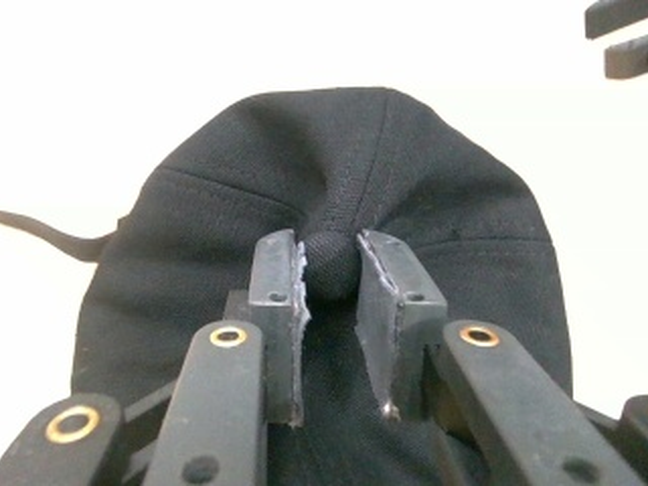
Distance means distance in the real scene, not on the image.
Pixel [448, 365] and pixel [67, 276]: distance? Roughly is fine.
0.19 m

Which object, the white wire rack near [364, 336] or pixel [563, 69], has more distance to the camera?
Not in view

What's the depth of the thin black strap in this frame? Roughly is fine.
0.20 m

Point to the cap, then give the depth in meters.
[341, 160], 0.11 m

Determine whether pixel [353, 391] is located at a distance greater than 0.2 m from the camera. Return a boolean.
False

